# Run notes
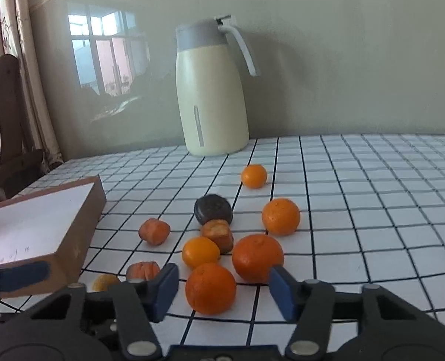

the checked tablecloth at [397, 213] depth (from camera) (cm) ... 27.5
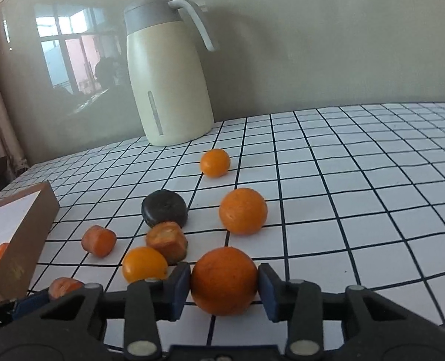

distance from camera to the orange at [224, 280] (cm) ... 11.8
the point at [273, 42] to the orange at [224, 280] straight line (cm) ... 51.8
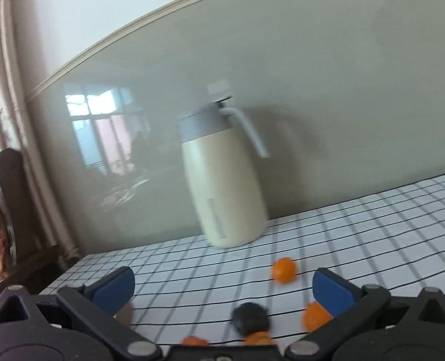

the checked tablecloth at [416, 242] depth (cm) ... 31.8
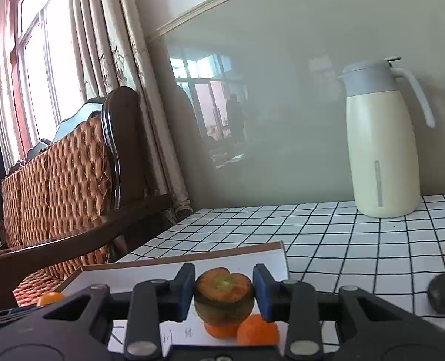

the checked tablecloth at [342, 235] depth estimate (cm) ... 41.4
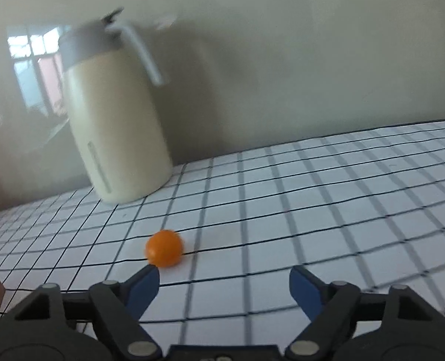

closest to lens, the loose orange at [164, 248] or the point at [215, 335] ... point at [215, 335]
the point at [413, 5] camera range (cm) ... 35.2
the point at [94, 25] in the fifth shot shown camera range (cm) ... 30.5
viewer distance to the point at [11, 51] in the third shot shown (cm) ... 65.3
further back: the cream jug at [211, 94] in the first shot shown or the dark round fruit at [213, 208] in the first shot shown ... cream jug
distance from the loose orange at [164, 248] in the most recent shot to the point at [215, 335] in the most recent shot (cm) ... 9.4
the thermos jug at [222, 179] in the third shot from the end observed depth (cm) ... 50.0
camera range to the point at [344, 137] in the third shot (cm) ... 56.3
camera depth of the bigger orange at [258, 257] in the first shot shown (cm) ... 20.6
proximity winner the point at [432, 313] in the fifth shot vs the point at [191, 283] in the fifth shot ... point at [432, 313] in the fifth shot
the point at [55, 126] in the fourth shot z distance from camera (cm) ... 139.0
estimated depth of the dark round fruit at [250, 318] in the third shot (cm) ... 26.3
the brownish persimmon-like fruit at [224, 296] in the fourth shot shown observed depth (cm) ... 11.1
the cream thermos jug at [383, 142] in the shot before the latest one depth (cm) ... 39.8
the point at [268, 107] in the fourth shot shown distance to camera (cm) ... 64.1
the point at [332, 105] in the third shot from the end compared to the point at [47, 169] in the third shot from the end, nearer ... point at [332, 105] in the third shot from the end
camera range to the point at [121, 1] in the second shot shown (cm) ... 49.5
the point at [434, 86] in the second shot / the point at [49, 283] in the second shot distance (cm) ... 77.6
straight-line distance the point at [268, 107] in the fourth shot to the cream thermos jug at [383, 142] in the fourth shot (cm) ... 30.7
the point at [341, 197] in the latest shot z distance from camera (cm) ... 28.2
